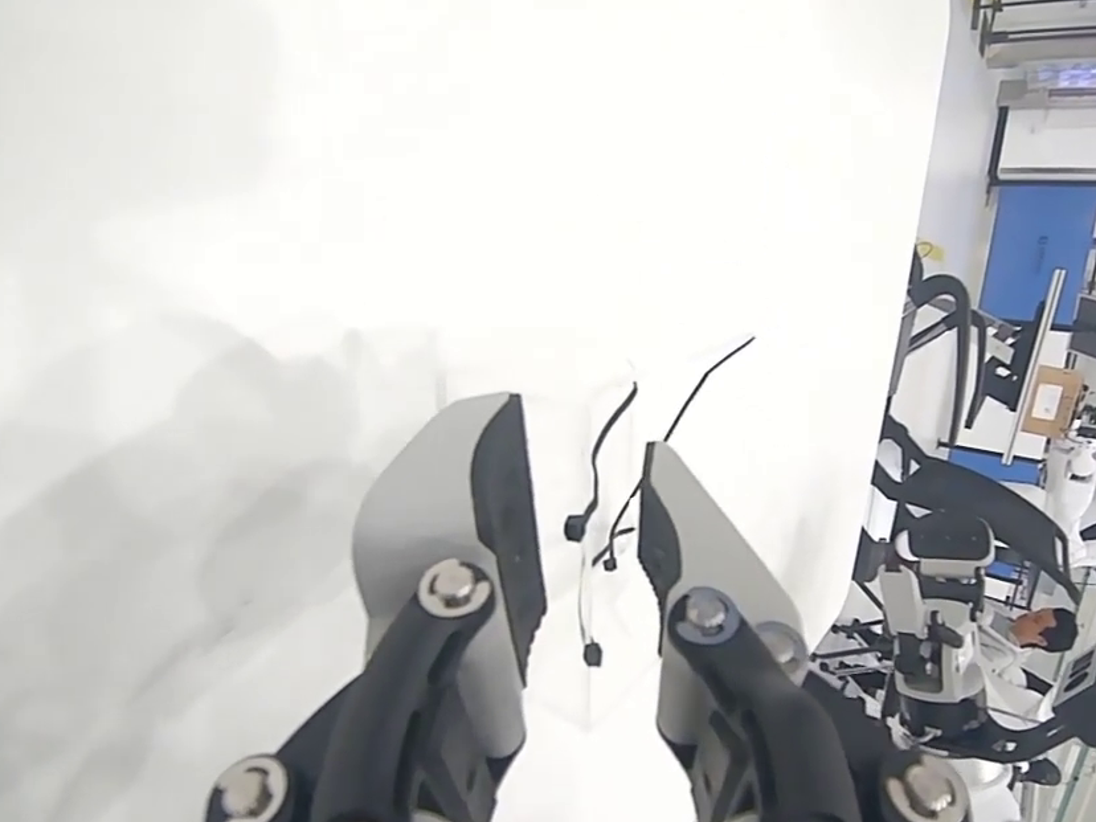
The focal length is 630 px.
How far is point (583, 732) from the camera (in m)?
0.26
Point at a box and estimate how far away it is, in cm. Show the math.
Location: (1055, 393)
Edge pixels: (1041, 435), (1064, 368)
Size in the image = √((1064 − 1041)² + (435 − 368)²) = 71 px
True size ≈ 25.8 cm
Distance = focal length × true size / size in the image = 630 × 25.8 / 71 = 228.9 cm
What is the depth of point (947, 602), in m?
0.43
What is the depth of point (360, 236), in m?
0.13
